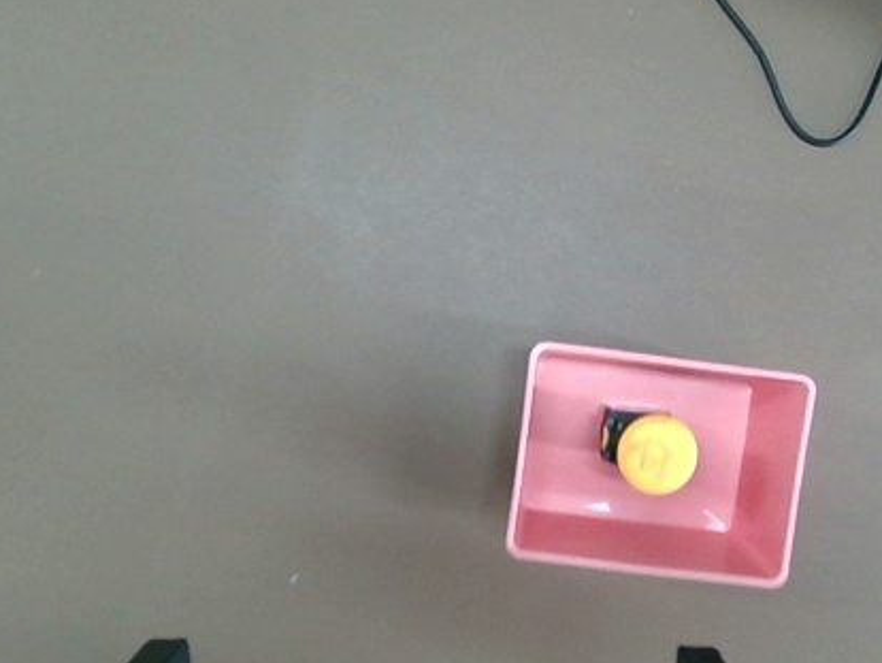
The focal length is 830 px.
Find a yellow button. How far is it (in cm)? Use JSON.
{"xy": [657, 446], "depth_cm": 39.6}
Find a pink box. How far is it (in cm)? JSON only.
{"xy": [719, 531], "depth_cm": 48.1}
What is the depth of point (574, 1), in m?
0.461
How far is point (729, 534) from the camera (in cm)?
47.8
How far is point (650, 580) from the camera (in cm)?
48.4
